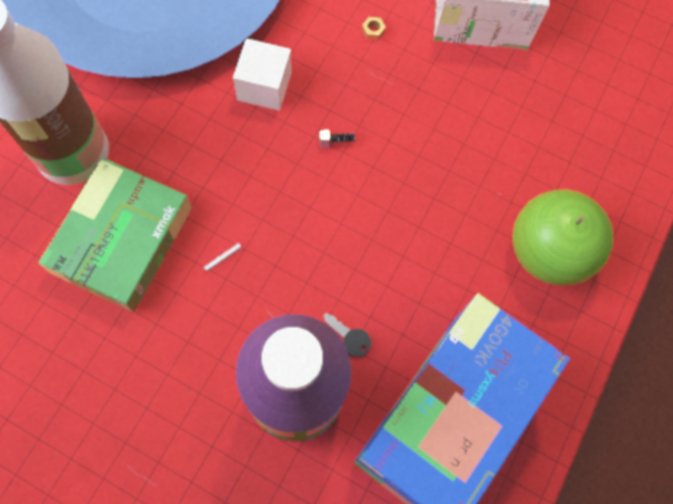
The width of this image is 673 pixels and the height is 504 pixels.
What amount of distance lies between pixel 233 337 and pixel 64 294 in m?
0.126

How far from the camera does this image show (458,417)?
45.1 cm

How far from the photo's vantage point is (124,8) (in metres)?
0.614

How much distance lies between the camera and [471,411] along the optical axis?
452mm

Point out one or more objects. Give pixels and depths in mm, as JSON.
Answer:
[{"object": "box", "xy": [117, 235], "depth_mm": 533}, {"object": "bottle", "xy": [29, 91], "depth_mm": 449}, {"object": "block", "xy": [262, 75], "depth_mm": 566}]

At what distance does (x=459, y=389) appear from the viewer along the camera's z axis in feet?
1.495

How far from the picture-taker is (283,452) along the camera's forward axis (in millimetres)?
521

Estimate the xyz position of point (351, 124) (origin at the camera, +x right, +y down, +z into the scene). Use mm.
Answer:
(12, -100, 595)

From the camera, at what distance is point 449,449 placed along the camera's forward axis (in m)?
0.445

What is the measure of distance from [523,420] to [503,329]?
0.054m

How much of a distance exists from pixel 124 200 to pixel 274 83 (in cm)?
14.0

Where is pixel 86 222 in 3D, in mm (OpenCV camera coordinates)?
(-177, -21, 535)

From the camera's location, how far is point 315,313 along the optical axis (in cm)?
55.0

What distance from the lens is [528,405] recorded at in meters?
0.455
